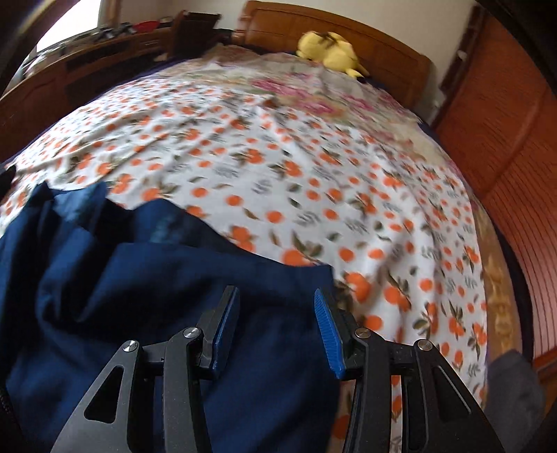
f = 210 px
Of the two, the spot at pixel (335,336) and the spot at pixel (336,60), which one is farther back? Tell me briefly.
Probably the spot at pixel (336,60).
What's the z-distance of the spot at pixel (408,86) from the camera? (in inches) Answer in a sentence.
I'd say 40 in.
Tell me if the spot at pixel (461,215) is farther away than the spot at pixel (371,74).
no
Estimate depth: the spot at pixel (457,192). (in inches) Tell me briefly.
Maybe 20 in.
Can you measure the spot at pixel (371,74) to the spot at pixel (457,192)? (in inches) Tell me briefly.
44 in or so.
Estimate the true distance between the spot at pixel (408,86) and the spot at pixel (336,60). (in inches) Tell me briefly.
approx 23 in
does the spot at pixel (203,350) exceed 4 in in distance from the camera
no
